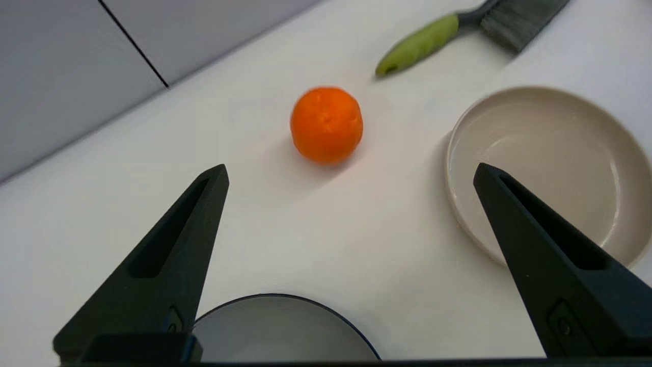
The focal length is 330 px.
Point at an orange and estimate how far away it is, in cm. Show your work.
Pixel: (327, 116)
Endpoints: (326, 87), (326, 163)
Span in pixels = 163 - 87 = 76 px
Physical span ≈ 7.3 cm
Depth = focal length × physical span / span in pixels = 330 × 7.3 / 76 = 31.7 cm
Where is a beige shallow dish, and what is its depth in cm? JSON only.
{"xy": [533, 130], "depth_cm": 37.6}
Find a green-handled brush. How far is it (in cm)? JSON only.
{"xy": [512, 19], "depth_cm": 40.4}
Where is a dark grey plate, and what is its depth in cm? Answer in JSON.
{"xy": [266, 328], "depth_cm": 30.3}
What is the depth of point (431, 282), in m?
0.329
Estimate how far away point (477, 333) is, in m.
0.314
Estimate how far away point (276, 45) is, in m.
0.420
